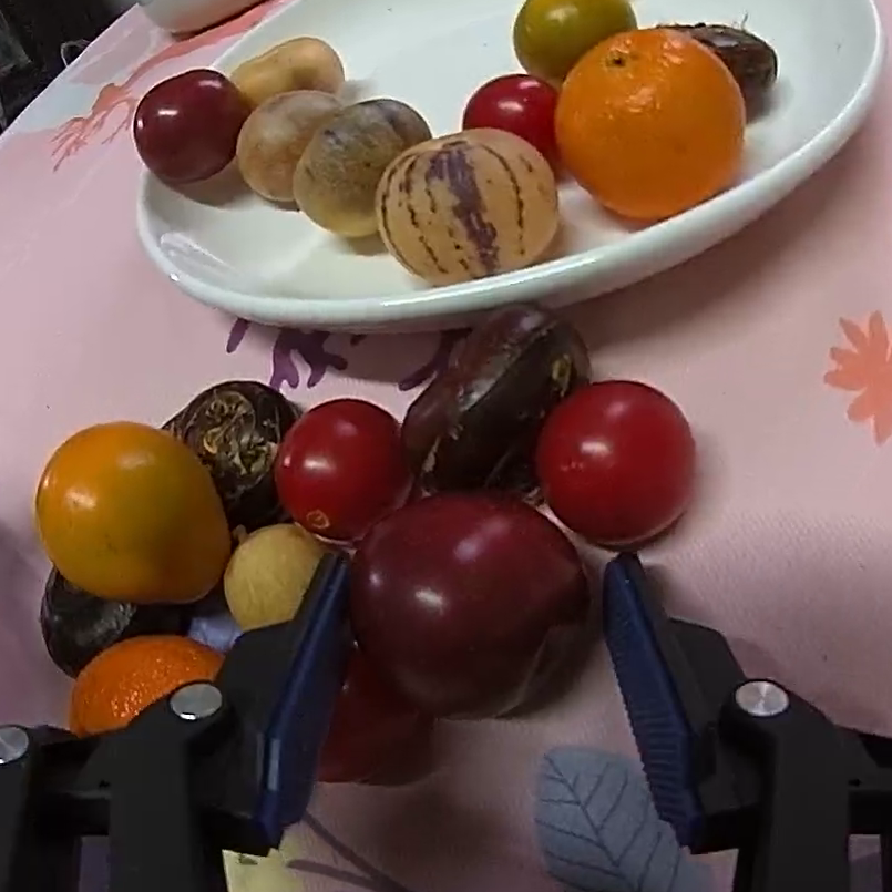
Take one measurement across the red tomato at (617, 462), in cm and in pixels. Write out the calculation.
True size ≈ 3.1 cm
Edges: (558, 403), (677, 522)
Size in pixels = sqrt((677 - 558)^2 + (522 - 403)^2) = 168 px
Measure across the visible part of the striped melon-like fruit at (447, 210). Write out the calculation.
True size ≈ 4.1 cm
Edges: (378, 226), (555, 186)
Size in pixels = sqrt((555 - 378)^2 + (226 - 186)^2) = 181 px
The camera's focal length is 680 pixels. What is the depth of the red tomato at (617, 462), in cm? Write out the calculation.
Depth = focal length * true size / size in pixels = 680 * 3.1 / 168 = 12.5 cm
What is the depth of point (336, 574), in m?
0.110
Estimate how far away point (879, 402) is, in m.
0.129
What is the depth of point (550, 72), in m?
0.191
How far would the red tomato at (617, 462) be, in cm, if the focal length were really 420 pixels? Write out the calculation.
Depth = focal length * true size / size in pixels = 420 * 3.1 / 168 = 7.8 cm
